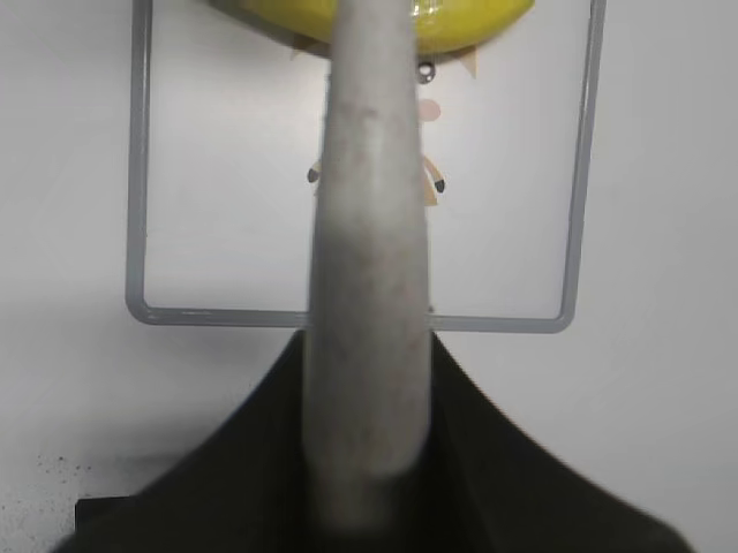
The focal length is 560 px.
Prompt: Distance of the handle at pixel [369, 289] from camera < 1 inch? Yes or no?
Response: No.

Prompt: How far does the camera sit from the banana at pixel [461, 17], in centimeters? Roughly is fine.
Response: Around 25 centimeters.

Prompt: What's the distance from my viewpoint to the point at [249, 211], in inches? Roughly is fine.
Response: Around 11 inches.

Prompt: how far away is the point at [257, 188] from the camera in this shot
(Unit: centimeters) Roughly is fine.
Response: Around 27 centimeters.

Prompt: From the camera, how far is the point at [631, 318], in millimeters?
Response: Around 313 millimeters.

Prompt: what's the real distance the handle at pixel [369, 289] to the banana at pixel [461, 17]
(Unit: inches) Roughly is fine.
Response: Around 8 inches.

